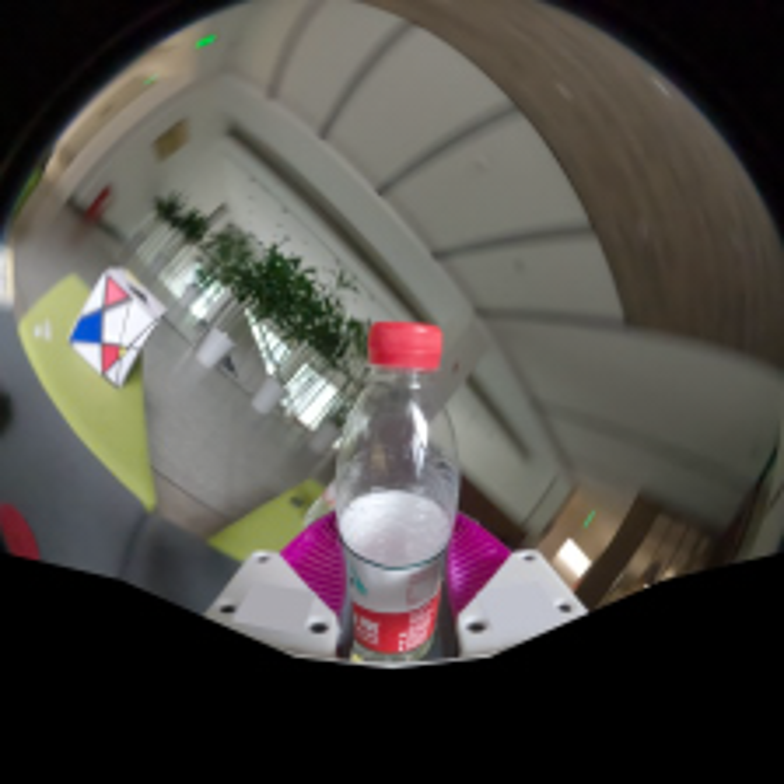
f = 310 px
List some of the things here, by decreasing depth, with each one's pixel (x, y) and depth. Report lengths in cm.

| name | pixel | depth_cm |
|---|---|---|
| green potted plant | [190, 225] | 414.7 |
| white plant pot | [323, 439] | 397.9 |
| white plant pot | [271, 393] | 334.3 |
| green potted plant | [285, 299] | 315.6 |
| white plant pot | [215, 344] | 296.3 |

